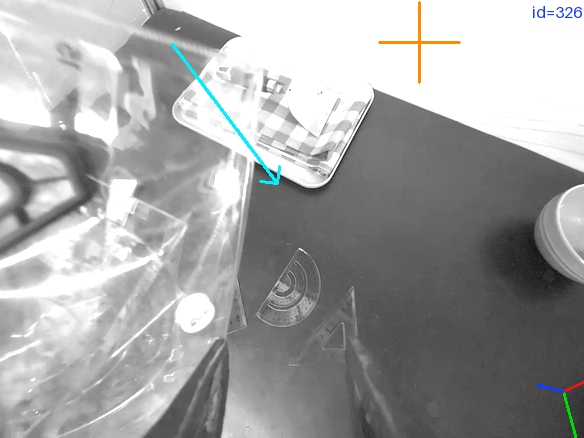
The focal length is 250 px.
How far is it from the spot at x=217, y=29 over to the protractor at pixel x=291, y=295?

546 mm

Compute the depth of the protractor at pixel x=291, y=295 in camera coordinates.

328 mm

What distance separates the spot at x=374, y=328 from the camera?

313 mm

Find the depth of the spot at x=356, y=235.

357 mm

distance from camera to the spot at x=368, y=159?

403 mm

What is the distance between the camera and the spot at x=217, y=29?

525 mm

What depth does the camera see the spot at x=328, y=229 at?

360 mm

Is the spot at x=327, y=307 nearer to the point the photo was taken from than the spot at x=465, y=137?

Yep

